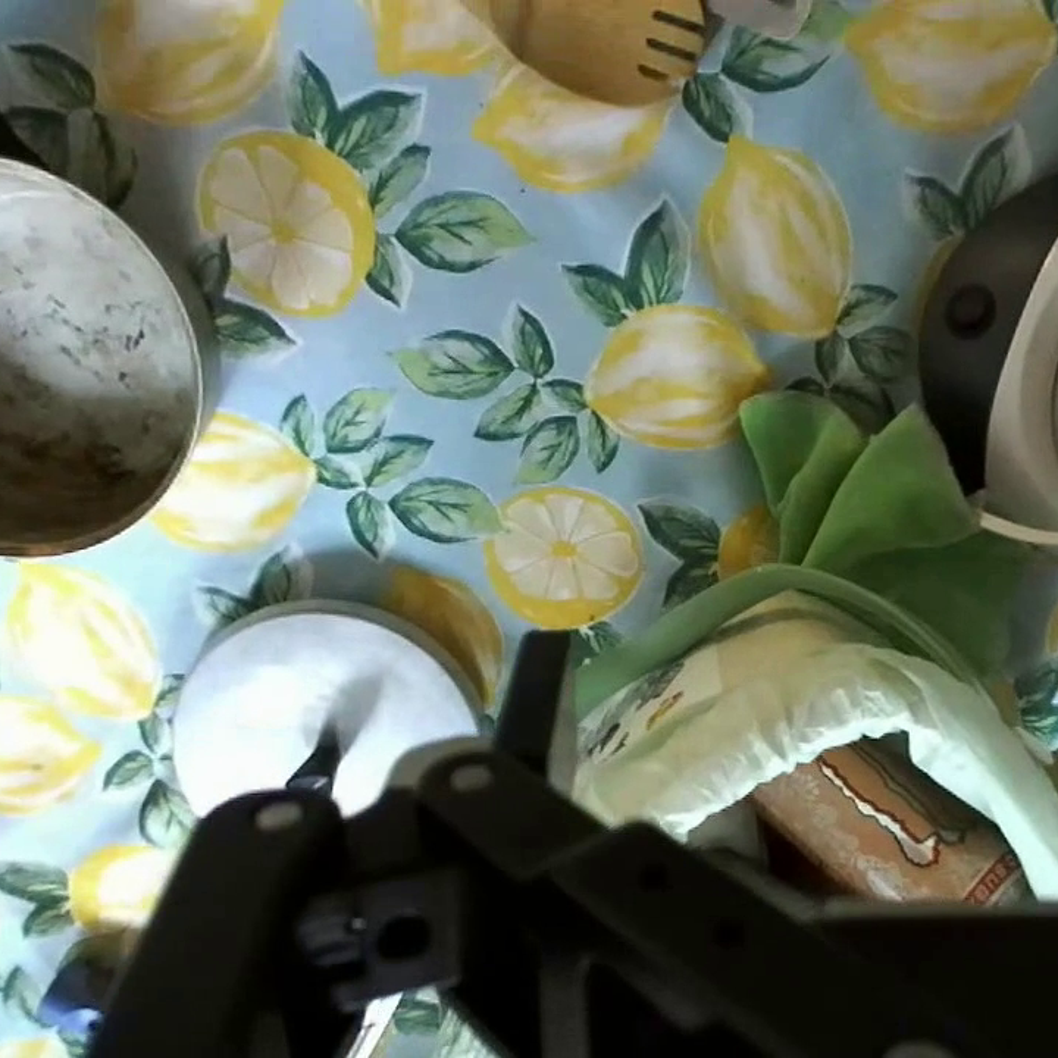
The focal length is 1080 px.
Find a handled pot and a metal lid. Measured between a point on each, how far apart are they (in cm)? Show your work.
Handled pot: pixel (0, 353), depth ~ 48.9 cm
Metal lid: pixel (279, 704), depth ~ 52.8 cm
Offset in the image plane ~ 20.0 cm
Depth offset = 52.8 - 48.9 = 3.9 cm
Distance = sqrt(offset in the image plane**2 + depth offset**2) = sqrt(20.0**2 + 3.9**2) = 20.4 cm
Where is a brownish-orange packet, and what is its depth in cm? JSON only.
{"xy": [879, 839], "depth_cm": 41.9}
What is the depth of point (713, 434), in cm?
51.6
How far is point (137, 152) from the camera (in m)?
0.469
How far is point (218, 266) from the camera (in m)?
0.484
